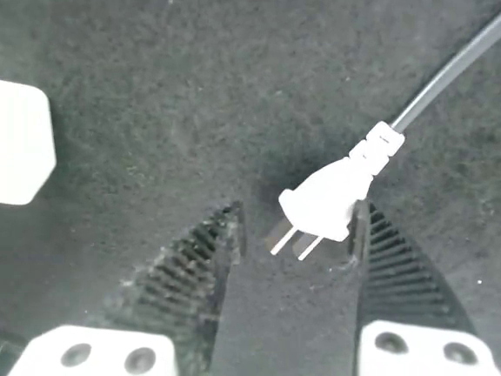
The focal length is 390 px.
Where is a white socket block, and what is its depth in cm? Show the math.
Position in the image: (28, 156)
Endpoints: (28, 85), (28, 203)
Apparent size = 203 − 85 = 118 px
Physical size ≈ 3.2 cm
Depth = focal length × physical size ÷ apparent size = 390 × 3.2 ÷ 118 = 10.6 cm
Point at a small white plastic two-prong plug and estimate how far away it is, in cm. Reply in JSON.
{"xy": [317, 208], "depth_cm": 11.4}
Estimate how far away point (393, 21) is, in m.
0.094
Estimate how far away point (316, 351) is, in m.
0.170
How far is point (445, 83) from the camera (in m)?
0.102
